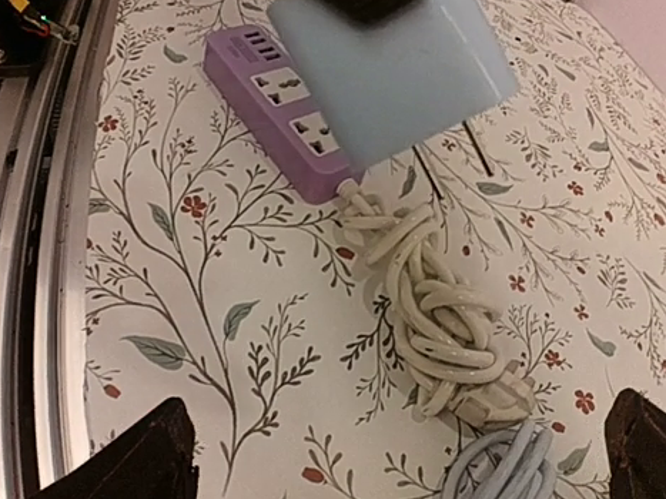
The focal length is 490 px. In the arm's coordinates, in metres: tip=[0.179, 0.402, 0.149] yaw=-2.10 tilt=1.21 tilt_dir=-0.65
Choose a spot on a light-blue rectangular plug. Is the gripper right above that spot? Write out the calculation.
Light-blue rectangular plug: pixel (394, 81)
Going straight down, the gripper lands at: (307, 493)
Error right in the picture: about -0.014 m (measured parallel to the ground, though from here the point appears right of the landing spot)
Error up in the picture: about 0.054 m
Picture right, in the arm's axes = (cos(yaw), sin(yaw)) = (cos(-2.10), sin(-2.10)) = (-0.505, -0.863)
Picture up, in the arm's axes = (-sin(yaw), cos(yaw)) = (0.863, -0.505)
Move = error right * picture right + error up * picture up = -0.014 * (-0.505, -0.863) + 0.054 * (0.863, -0.505) = (0.054, -0.015) m
Target = tip + move = (0.179, 0.402) + (0.054, -0.015) = (0.233, 0.387) m
Length of the move = sqrt(0.054^2 + (-0.015)^2) = 0.056 m
Lined up (within 0.02 m)? 0.056 >= 0.02, so no
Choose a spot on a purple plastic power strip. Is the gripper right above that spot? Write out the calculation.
Purple plastic power strip: pixel (247, 67)
Going straight down, the gripper lands at: (307, 493)
Error right in the picture: about -0.074 m
Error up in the picture: about 0.259 m
Picture right, in the arm's axes = (cos(yaw), sin(yaw)) = (cos(-2.10), sin(-2.10)) = (-0.505, -0.863)
Picture up, in the arm's axes = (-sin(yaw), cos(yaw)) = (0.863, -0.505)
Move = error right * picture right + error up * picture up = -0.074 * (-0.505, -0.863) + 0.259 * (0.863, -0.505) = (0.261, -0.067) m
Target = tip + move = (0.179, 0.402) + (0.261, -0.067) = (0.440, 0.335) m
Length of the move = sqrt(0.261^2 + (-0.067)^2) = 0.269 m
Lined up (within 0.02 m)? 0.269 >= 0.02, so no
